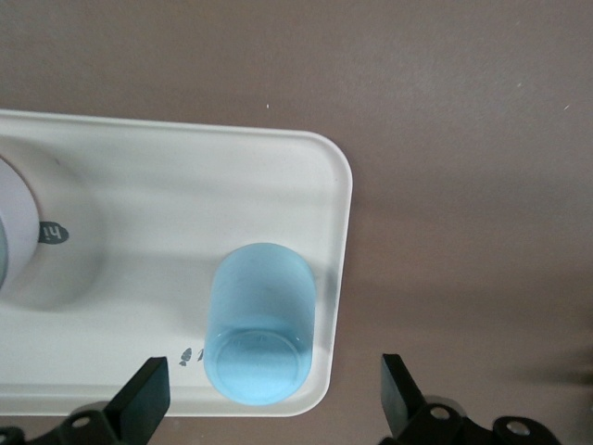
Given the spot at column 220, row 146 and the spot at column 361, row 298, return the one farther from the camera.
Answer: the spot at column 361, row 298
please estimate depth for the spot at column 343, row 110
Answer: roughly 22.8 centimeters
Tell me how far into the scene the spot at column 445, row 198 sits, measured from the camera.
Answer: roughly 25.1 centimeters
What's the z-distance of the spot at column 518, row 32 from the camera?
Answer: roughly 22.1 centimeters
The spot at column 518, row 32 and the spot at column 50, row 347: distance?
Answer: roughly 38.5 centimeters
